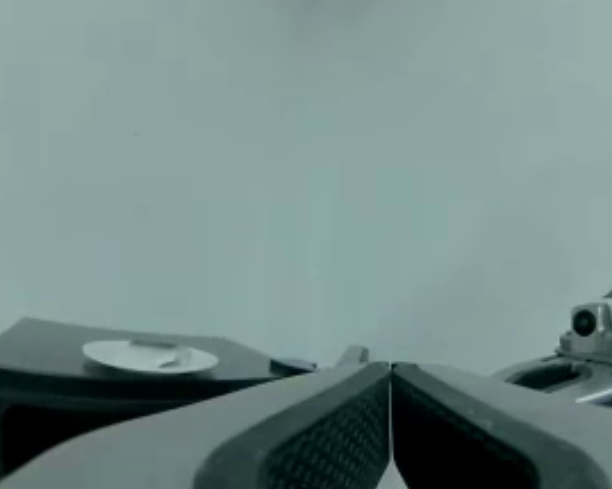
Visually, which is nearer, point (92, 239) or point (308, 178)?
point (92, 239)

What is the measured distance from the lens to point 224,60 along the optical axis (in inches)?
32.95

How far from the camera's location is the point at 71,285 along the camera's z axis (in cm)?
60.8

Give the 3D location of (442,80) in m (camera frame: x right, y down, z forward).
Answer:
(0.334, -0.415, 0.753)

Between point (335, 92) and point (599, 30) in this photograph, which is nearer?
point (599, 30)

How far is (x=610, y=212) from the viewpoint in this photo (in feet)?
1.57

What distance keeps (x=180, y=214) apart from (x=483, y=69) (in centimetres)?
79.2

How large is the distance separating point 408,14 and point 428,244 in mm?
713

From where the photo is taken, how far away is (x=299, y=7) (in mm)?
1034

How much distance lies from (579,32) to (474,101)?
1.038 ft

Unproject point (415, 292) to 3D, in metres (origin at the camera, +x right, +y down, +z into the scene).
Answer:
(0.231, 0.107, 0.711)

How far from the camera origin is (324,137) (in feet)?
3.12

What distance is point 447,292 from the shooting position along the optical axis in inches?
26.27

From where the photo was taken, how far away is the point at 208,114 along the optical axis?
0.81 metres

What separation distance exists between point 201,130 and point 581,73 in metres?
0.89

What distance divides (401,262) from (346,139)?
0.38 m

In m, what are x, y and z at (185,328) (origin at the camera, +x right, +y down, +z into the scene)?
(-0.270, 0.188, 0.771)

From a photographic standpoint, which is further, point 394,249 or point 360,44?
point 360,44

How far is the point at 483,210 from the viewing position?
644mm

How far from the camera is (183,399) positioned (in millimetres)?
343

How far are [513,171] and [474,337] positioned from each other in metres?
0.35
